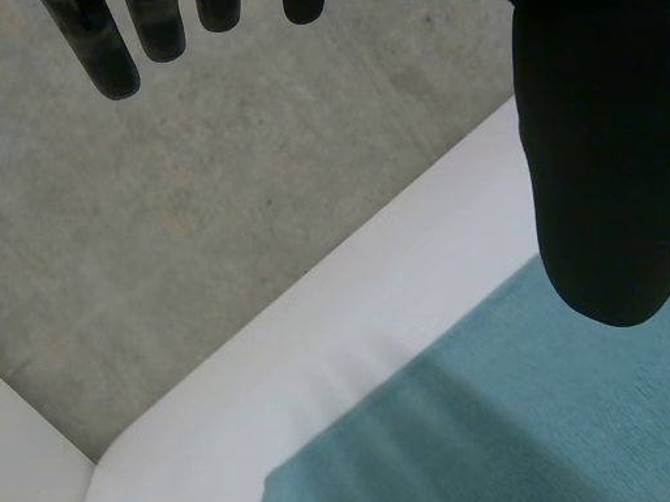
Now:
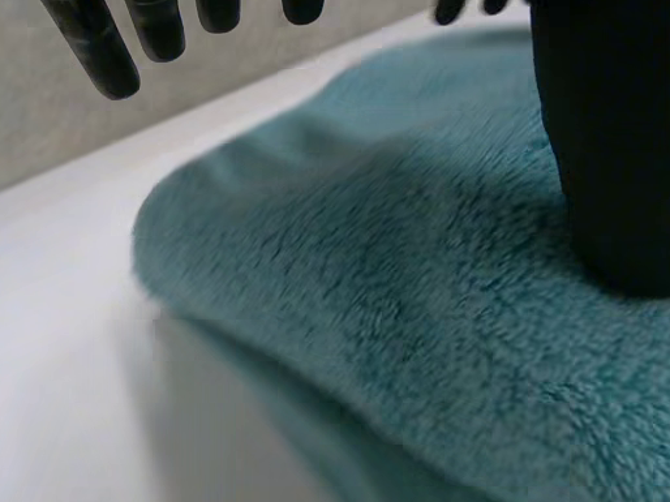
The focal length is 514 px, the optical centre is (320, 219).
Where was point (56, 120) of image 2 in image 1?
[359, 180]
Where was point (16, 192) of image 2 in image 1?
[350, 247]
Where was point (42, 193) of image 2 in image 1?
[384, 239]
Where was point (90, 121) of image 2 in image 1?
[384, 173]
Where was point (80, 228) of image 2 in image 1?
[475, 249]
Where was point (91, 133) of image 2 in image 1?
[387, 183]
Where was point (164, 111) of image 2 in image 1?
[440, 147]
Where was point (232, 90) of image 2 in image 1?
[493, 110]
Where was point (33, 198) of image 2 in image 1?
[380, 245]
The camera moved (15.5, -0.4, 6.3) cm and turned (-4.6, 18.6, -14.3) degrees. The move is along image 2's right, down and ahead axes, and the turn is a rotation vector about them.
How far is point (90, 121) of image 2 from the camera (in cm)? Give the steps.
Match in image 1: (384, 173)
Lens distortion: small
With the camera's turn undone = (384, 173) rotated by (4.6, -18.6, 14.3) degrees = (232, 127)
Parallax in x = 232 - 90 = 142 px
Pixels from centre = 232 - 320 = -88 px
Depth = (focal length * move right - pixels from centre * move ahead) / parallax = (514 * 15.5 - (-88) * 6.3) / 142 = (7967 - (-554.4)) / 142 = 8521.4 / 142 = 60.0 cm
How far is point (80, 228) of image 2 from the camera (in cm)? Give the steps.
Match in image 1: (475, 249)
Lens distortion: small
With the camera's turn undone = (475, 249) rotated by (4.6, -18.6, 14.3) degrees = (299, 223)
Parallax in x = 299 - 80 = 219 px
Pixels from centre = 299 - 320 = -21 px
Depth = (focal length * move right - pixels from centre * move ahead) / parallax = (514 * 15.5 - (-21) * 6.3) / 219 = (7967 - (-132.3)) / 219 = 8099.3 / 219 = 37.0 cm
